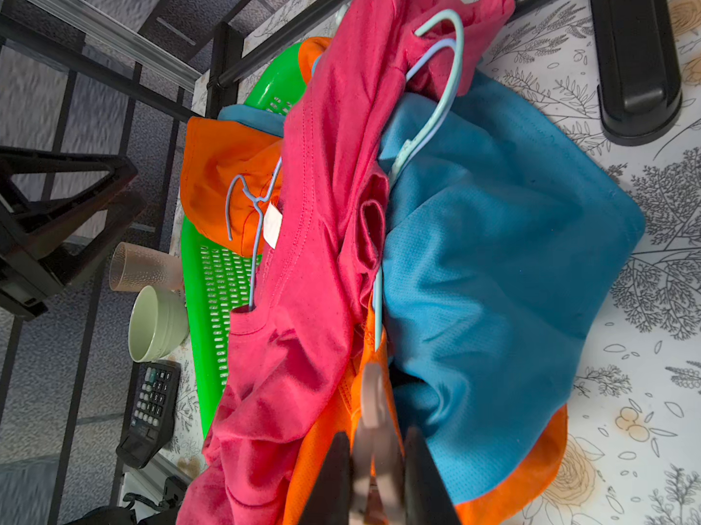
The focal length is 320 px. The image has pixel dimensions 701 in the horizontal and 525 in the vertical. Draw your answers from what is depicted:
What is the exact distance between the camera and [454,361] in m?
0.14

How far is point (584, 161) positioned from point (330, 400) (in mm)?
228

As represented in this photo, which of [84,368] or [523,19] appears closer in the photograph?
[523,19]

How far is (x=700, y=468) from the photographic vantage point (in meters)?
0.16

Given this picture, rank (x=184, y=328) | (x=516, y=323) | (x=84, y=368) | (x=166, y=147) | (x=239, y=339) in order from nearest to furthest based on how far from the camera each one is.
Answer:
(x=516, y=323) < (x=239, y=339) < (x=184, y=328) < (x=84, y=368) < (x=166, y=147)

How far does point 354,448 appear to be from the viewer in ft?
0.27

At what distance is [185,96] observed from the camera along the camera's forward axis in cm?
80.4

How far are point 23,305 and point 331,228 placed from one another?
0.21 meters

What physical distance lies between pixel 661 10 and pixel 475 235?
167 millimetres

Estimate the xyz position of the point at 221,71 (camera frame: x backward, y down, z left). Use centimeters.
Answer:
(-59.1, -31.5, 22.4)

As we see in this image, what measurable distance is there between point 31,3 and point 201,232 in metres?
0.59

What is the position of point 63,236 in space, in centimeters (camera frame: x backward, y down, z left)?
(-20.6, -1.4, 17.0)

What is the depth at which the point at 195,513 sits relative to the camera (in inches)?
8.45

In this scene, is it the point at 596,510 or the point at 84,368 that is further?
the point at 84,368

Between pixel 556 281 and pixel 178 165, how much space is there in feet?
2.70

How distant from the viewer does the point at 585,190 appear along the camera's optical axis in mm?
210

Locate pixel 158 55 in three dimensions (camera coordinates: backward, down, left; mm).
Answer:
(-740, -420, 415)

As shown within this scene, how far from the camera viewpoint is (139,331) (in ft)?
1.92

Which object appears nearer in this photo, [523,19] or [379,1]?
[379,1]

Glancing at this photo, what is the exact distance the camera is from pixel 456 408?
5.35 inches

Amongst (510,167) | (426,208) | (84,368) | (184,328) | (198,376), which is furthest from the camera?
(84,368)

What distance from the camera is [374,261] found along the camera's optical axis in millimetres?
174

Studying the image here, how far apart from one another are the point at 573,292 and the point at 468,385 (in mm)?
99
